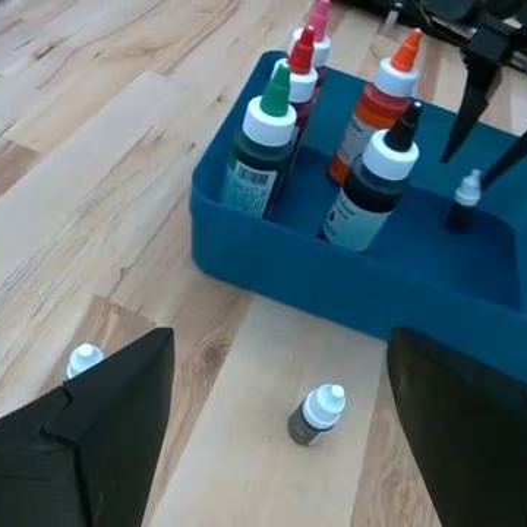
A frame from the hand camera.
Estimate the distance between the camera and the white-topped bottle at (315, 417).
A. 38.2 cm B. 22.9 cm C. 63.8 cm
Answer:
B.
Verify: width of the white-topped bottle at (315, 417) > 4 cm?
A. Yes B. No
Answer:
B.
